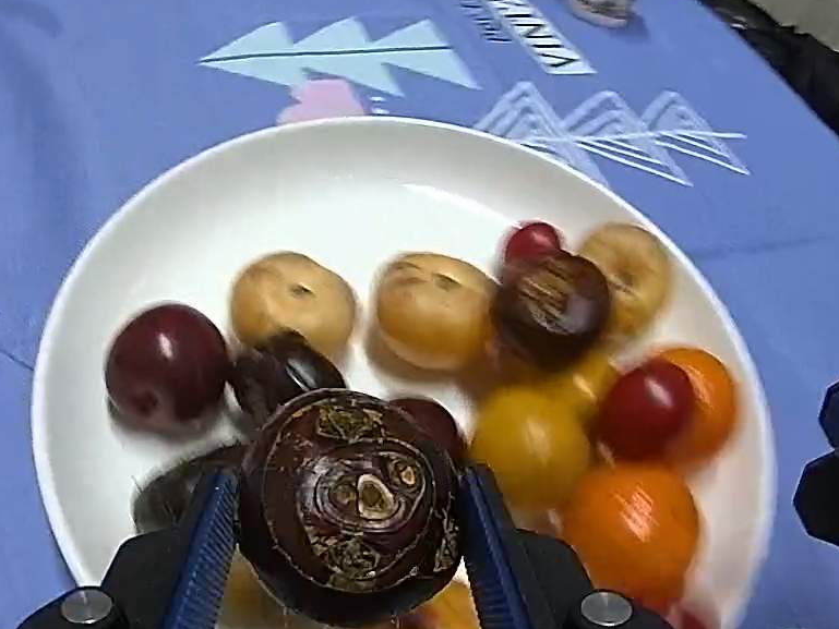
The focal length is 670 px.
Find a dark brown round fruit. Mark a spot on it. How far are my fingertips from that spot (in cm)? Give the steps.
Where the fingertips would meet: at (348, 485), depth ≈ 13.1 cm
Dark brown round fruit: at (348, 534), depth ≈ 10.4 cm
Forward = object depth - fingertip depth = 10.4 - 13.1 = -2.7 cm
Right of the fingertips ≈ 0.0 cm
Down from the fingertips ≈ 0.1 cm
Distance = sqrt(forward^2 + right^2 + down^2) = sqrt((-2.7)^2 + 0.0^2 + 0.1^2) = 2.7 cm
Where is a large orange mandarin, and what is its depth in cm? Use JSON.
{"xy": [627, 520], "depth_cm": 17.3}
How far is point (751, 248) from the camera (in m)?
0.328
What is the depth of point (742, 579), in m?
0.177
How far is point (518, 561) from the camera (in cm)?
8.8
